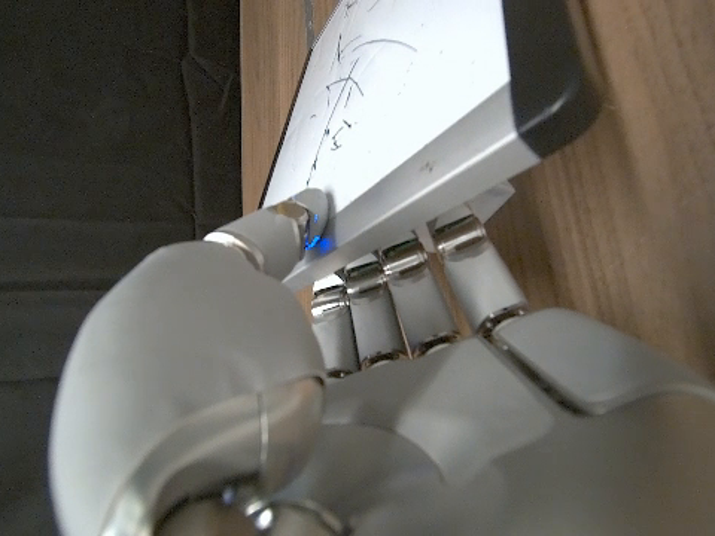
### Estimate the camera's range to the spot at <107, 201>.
roughly 18.3 inches

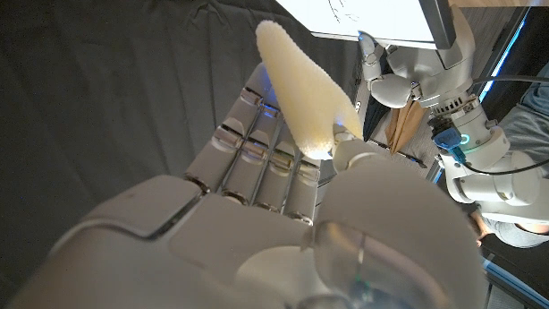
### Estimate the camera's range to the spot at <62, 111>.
roughly 18.4 inches

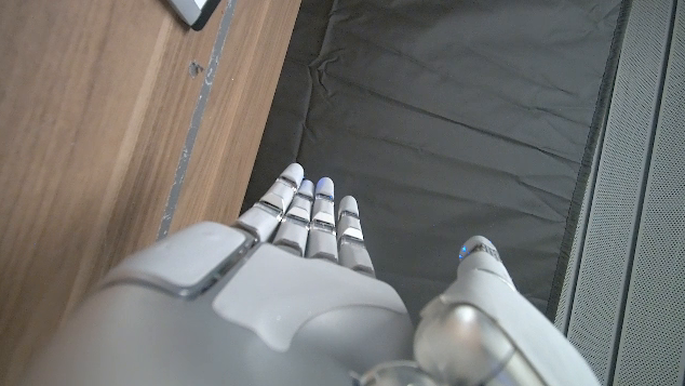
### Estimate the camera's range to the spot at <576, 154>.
roughly 25.4 inches

